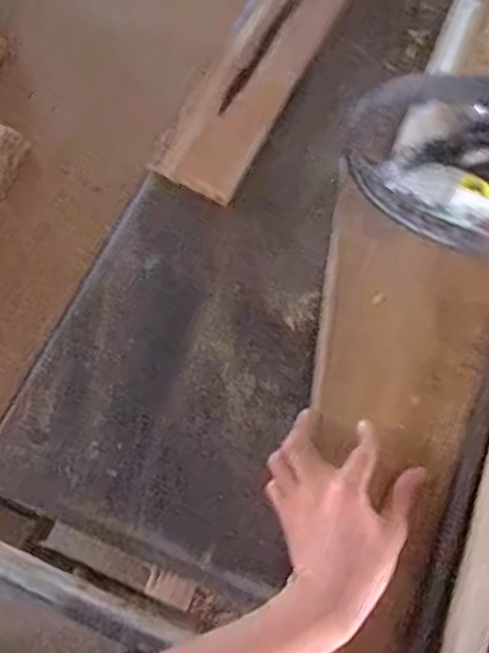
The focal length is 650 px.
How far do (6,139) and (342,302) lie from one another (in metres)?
0.421

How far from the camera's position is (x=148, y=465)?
613 mm

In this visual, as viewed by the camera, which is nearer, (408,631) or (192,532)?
(408,631)

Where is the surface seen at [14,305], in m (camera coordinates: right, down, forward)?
(-0.240, -0.023, 0.694)

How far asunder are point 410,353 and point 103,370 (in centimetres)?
29.5

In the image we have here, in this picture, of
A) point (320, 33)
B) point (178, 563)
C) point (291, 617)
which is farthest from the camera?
point (320, 33)

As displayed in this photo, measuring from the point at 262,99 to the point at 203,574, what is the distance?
0.487m

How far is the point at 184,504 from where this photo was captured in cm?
60.1

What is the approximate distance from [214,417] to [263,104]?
0.347 m

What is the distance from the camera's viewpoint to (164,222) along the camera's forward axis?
684 millimetres

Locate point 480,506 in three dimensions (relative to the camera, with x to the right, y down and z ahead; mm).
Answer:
(196, 149, 539)

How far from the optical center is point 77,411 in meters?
0.626

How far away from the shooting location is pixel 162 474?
2.001 ft

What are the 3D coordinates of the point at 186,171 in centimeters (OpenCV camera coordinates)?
(-6.2, -16.7, 69.1)

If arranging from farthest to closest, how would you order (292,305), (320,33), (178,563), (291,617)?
(320,33) > (292,305) > (178,563) > (291,617)

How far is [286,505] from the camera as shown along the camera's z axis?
544mm

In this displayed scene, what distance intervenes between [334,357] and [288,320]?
7.1 centimetres

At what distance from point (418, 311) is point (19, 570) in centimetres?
44.1

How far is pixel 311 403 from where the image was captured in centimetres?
58.6

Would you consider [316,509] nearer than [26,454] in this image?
Yes

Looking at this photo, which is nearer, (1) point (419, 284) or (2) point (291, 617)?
(2) point (291, 617)

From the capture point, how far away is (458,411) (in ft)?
1.916

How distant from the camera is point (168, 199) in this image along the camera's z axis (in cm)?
68.7
